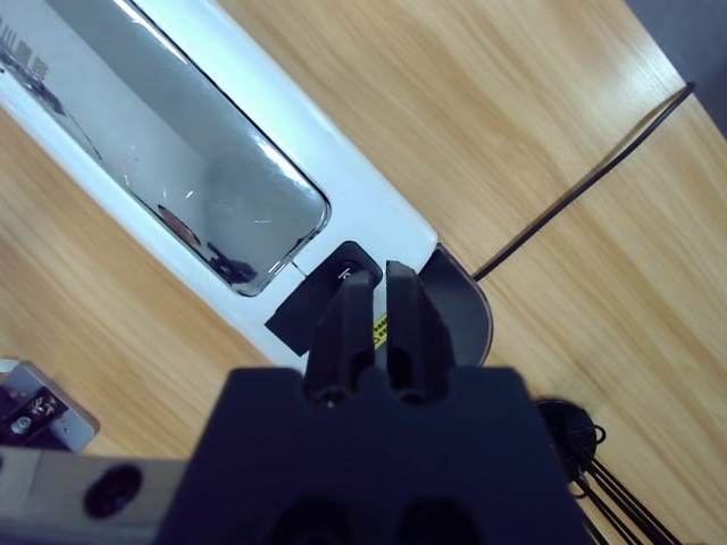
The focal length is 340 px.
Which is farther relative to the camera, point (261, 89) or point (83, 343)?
point (83, 343)

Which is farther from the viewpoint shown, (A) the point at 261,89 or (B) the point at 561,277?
(B) the point at 561,277

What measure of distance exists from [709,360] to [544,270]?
0.741ft

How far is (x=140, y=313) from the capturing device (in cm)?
34.7

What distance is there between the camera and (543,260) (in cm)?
34.9

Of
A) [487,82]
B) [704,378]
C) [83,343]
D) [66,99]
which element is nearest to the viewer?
[66,99]

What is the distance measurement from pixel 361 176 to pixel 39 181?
0.384 metres

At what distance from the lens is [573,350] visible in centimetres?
36.5

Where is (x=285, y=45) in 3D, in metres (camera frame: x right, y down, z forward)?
(-0.082, -0.228, 0.314)

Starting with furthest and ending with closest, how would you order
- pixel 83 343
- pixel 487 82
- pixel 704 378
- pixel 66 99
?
1. pixel 704 378
2. pixel 83 343
3. pixel 487 82
4. pixel 66 99

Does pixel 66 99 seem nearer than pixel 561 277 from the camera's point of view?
Yes

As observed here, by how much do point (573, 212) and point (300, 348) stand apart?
327mm

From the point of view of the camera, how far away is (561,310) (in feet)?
1.175

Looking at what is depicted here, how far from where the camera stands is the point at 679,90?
1.066 feet

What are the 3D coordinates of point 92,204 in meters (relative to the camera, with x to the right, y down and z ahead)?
(-0.277, -0.083, 0.330)

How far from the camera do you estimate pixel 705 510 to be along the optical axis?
0.403 meters

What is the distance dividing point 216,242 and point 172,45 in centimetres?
6.9

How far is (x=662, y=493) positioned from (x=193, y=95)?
591mm

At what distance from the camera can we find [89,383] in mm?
357

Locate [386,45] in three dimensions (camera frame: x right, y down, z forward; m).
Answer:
(0.013, -0.229, 0.316)

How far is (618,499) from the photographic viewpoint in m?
0.395

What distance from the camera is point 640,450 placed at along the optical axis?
38.6cm

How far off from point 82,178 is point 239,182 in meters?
0.064
